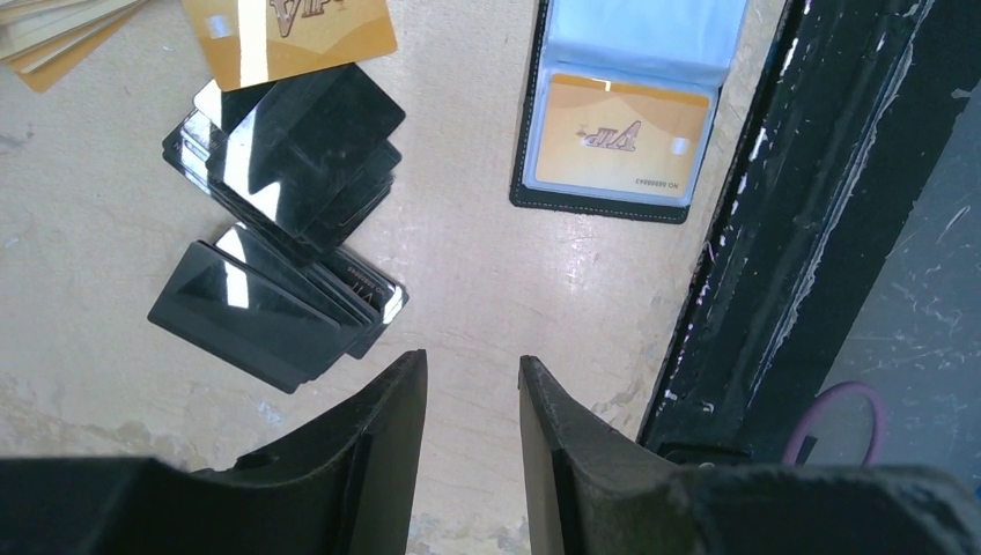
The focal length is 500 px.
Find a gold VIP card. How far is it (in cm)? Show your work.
Pixel: (271, 39)
Edges: (201, 45), (396, 45)
Span in the image = 396 - 201 = 195 px
Physical span ≈ 8.6 cm
Depth = focal length × physical span / span in the image = 500 × 8.6 / 195 = 22.1 cm
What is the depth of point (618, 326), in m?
0.316
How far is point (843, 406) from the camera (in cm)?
35.2
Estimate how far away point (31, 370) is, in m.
0.286
